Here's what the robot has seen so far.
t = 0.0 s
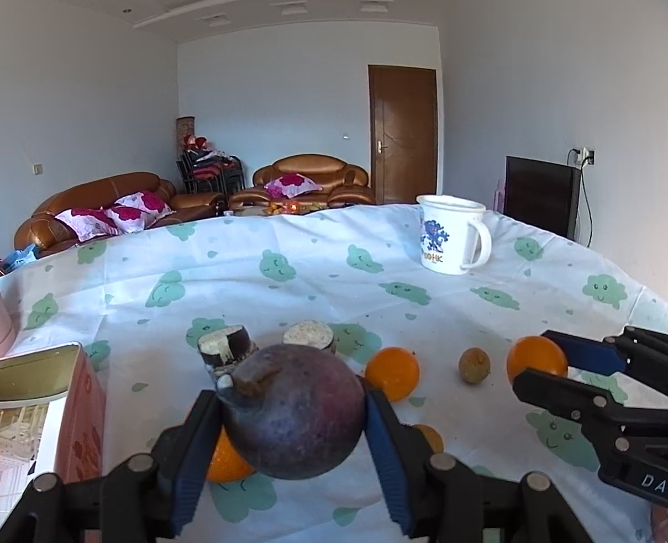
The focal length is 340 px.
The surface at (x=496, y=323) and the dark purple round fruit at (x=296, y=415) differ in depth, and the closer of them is the dark purple round fruit at (x=296, y=415).
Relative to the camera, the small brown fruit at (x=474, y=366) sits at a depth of 9.0 inches.
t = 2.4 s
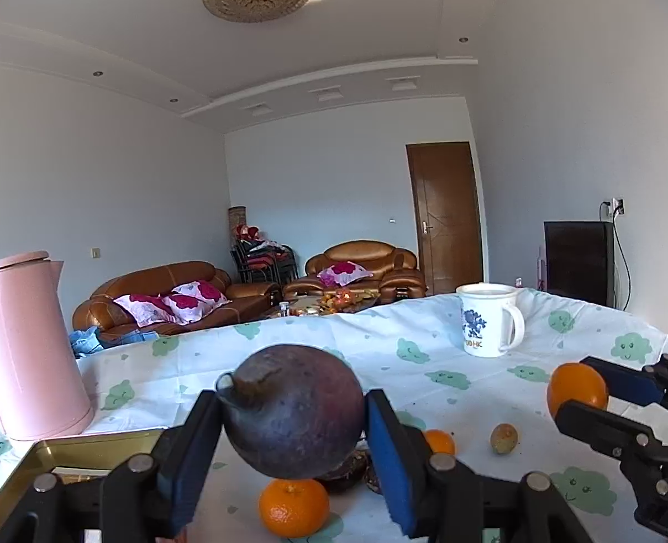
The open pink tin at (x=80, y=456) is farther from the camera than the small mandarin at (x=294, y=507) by 1.7 inches.
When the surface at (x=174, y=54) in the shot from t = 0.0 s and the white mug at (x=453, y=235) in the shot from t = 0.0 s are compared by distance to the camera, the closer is the white mug at (x=453, y=235) in the shot from t = 0.0 s.
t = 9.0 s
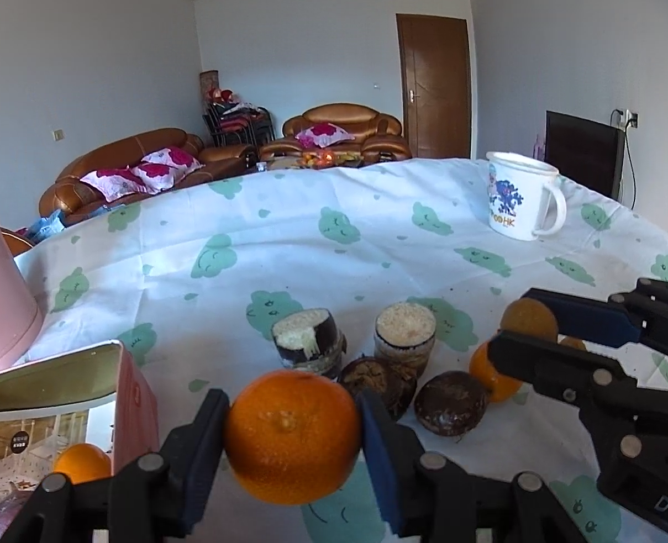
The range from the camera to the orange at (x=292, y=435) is 3.4 inches.
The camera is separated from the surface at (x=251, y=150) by 134.6 inches.
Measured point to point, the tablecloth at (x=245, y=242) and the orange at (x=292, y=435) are 11.7 inches apart.
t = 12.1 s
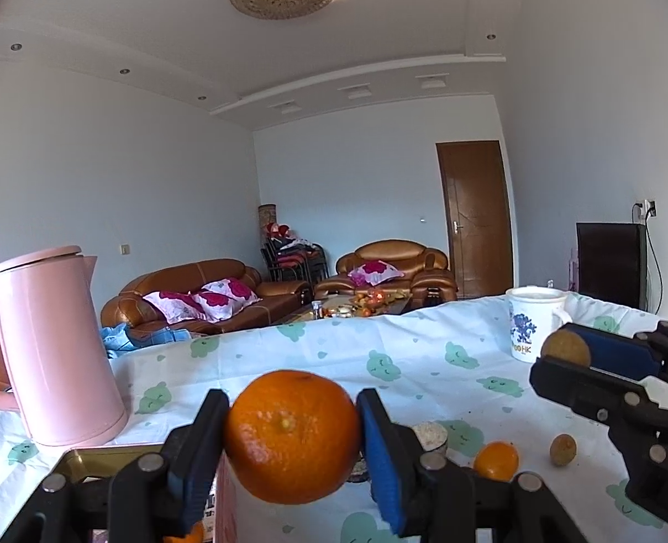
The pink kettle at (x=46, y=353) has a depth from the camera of 9.9 inches.
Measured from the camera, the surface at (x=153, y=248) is 114.4 inches away.
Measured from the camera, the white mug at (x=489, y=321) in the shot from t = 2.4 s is 17.6 inches away.
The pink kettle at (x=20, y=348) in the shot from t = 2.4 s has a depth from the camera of 9.7 inches.
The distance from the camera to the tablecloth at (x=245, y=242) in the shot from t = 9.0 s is 14.2 inches.
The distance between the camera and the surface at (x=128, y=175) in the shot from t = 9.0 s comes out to 81.0 inches.
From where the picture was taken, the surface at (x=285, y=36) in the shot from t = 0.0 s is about 145.4 inches away.
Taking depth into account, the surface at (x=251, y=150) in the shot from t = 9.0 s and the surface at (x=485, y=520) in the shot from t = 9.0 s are 147.3 inches apart.
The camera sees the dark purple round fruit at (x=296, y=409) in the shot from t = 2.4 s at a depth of 3.7 inches.
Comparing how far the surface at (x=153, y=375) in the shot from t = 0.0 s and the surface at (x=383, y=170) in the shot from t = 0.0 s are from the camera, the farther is the surface at (x=383, y=170) in the shot from t = 0.0 s.
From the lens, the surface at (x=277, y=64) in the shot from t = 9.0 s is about 146.8 inches away.
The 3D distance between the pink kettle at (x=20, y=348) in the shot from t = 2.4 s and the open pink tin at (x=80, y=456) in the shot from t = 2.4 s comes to 6.0 inches.
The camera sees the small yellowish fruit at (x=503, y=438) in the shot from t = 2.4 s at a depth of 9.2 inches.
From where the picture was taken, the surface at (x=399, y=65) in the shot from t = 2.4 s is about 129.3 inches away.
